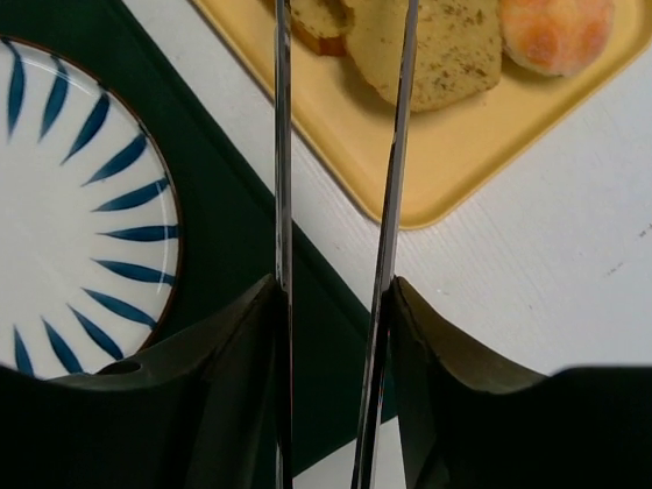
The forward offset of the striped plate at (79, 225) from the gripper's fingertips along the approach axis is 7.9cm.
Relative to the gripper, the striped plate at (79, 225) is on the left.
